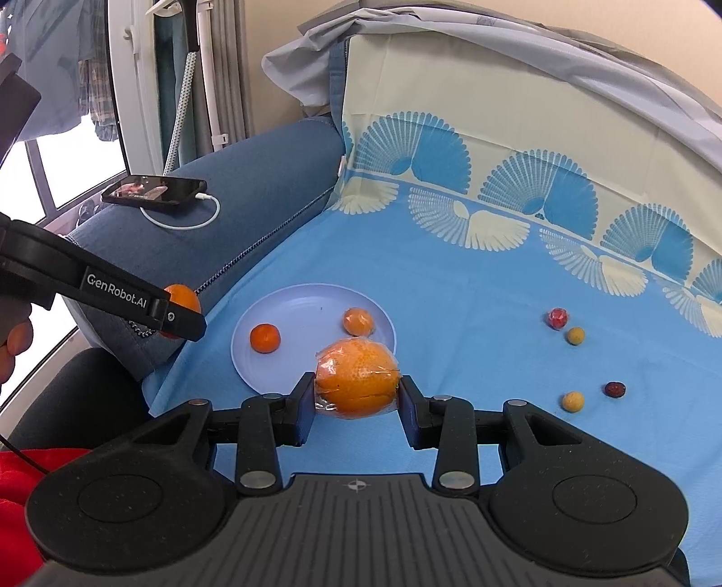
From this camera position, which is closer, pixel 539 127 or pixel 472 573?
pixel 472 573

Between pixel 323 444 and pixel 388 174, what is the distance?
597mm

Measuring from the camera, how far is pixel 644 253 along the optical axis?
21.79 inches

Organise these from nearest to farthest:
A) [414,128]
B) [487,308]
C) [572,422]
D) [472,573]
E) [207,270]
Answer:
[472,573], [572,422], [207,270], [487,308], [414,128]

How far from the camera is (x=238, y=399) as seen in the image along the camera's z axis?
1.152 feet

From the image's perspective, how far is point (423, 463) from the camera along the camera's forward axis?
0.30 meters

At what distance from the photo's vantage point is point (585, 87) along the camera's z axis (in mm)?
457

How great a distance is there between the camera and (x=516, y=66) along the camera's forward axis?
50.4cm

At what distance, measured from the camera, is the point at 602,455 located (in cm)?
5.5

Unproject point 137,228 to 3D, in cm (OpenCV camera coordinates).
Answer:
(-27.6, -9.3, 34.8)

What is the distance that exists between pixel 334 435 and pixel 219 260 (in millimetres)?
290

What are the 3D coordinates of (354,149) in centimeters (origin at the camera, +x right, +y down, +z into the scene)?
(-1.1, -34.8, 71.2)

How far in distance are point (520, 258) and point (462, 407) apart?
0.57 meters

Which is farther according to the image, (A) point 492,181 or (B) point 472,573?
(A) point 492,181

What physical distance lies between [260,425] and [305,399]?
3.2 cm

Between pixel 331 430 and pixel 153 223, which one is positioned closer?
pixel 331 430

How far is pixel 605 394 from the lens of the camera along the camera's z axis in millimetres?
351

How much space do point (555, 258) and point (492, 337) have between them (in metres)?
0.28

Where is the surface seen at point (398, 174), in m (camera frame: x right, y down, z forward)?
(0.089, -0.286, 0.711)

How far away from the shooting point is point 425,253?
1.908ft

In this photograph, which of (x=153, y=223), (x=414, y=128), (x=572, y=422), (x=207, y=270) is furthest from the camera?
(x=414, y=128)

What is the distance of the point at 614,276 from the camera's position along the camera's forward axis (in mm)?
539

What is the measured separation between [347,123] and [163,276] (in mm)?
553
